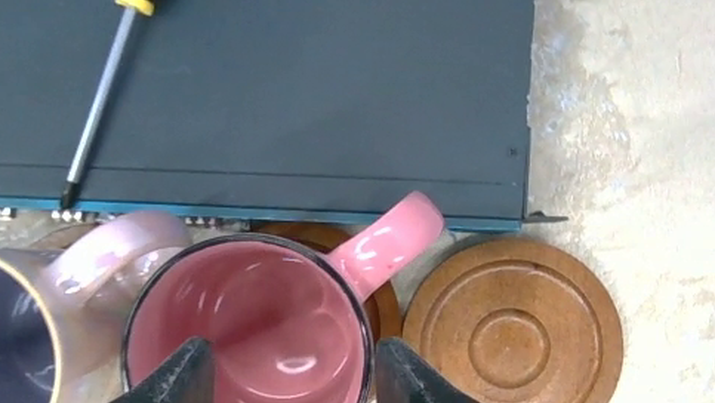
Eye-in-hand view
Operator: If the coaster at (512,317) were dragged vertically to the bottom of the photo, would the bottom-right quarter contain it?
Robot: yes
Operator: With pixel columns counted from the left edge, is the coaster at (512,317)'s column minus the centre column positive or negative?
Robot: positive
